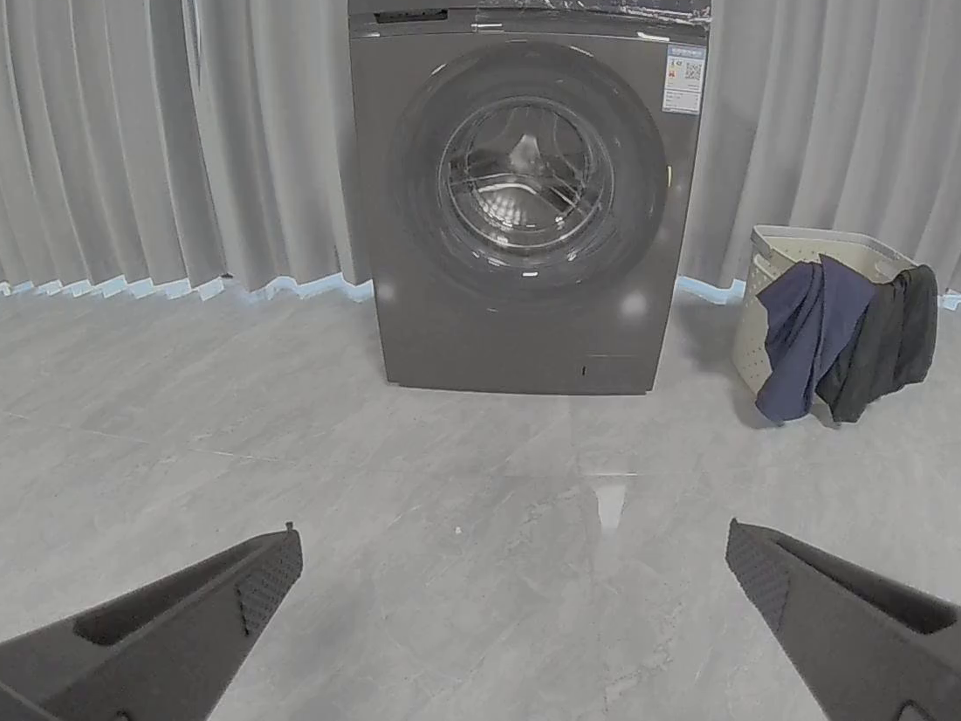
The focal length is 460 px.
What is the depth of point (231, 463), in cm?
79.0
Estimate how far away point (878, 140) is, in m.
1.203
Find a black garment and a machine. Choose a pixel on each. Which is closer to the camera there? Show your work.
Black garment: at (892, 352), depth: about 79.2 cm
Machine: at (525, 96), depth: about 70.6 cm
Comparison: 70.6 < 79.2
Closer to the camera: machine
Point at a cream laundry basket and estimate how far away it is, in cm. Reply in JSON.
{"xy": [770, 264], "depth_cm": 88.8}
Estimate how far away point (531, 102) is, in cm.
71.0
